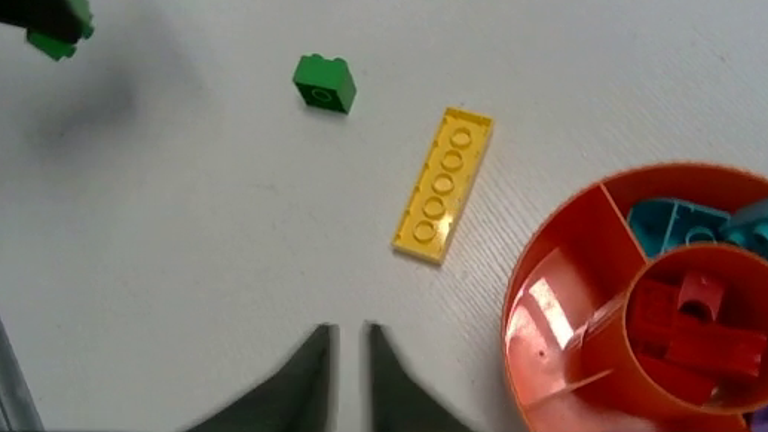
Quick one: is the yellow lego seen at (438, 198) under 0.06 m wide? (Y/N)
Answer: Y
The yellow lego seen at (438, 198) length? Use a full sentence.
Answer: The longest side of the yellow lego seen at (438, 198) is approximately 0.098 m.
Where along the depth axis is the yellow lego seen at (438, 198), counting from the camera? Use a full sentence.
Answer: From where the picture was taken, the yellow lego seen at (438, 198) is about 0.351 m away.
